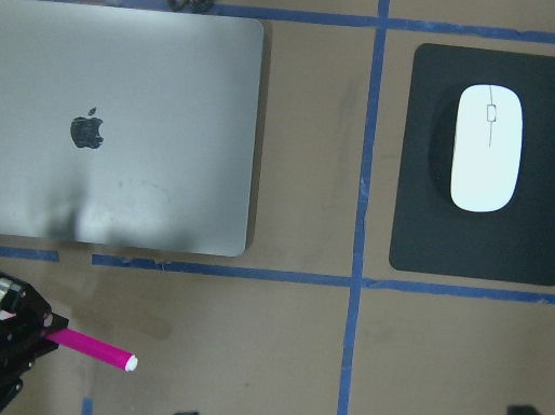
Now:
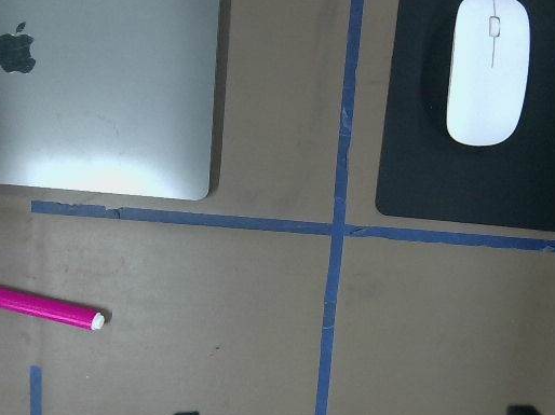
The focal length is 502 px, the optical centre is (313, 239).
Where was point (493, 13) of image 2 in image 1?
[490, 102]
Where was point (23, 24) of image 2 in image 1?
[94, 109]
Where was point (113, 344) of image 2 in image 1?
[156, 380]
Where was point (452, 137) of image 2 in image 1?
[456, 204]
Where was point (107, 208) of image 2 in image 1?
[156, 262]
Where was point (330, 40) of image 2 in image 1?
[351, 121]
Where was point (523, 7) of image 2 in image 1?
[516, 95]
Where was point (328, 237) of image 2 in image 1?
[347, 289]
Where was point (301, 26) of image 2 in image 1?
[326, 110]
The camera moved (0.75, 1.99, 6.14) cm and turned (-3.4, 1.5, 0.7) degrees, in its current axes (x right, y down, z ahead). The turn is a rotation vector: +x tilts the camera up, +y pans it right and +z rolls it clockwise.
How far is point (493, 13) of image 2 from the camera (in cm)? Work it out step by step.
Match in image 1: (490, 102)
Lens distortion: small
With the camera's turn undone = (490, 102) rotated by (3.4, -1.5, -0.7) degrees = (477, 69)
Disparity in y = 69 - 13 = 56 px
Pixels from centre = 69 - 239 = -170 px
Depth = (focal length × move down - pixels from centre × move ahead) / disparity = (502 × 1.99 - (-170) × 6.14) / 56 = (998.98 - (-1043.8)) / 56 = 2042.78 / 56 = 36.5 cm
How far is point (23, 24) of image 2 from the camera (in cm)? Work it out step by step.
Match in image 1: (94, 109)
Lens distortion: small
With the camera's turn undone = (94, 109) rotated by (3.4, -1.5, -0.7) degrees = (72, 78)
Disparity in y = 78 - 24 = 54 px
Pixels from centre = 78 - 239 = -161 px
Depth = (focal length × move down - pixels from centre × move ahead) / disparity = (502 × 1.99 - (-161) × 6.14) / 54 = (998.98 - (-988.54)) / 54 = 1987.52 / 54 = 36.8 cm
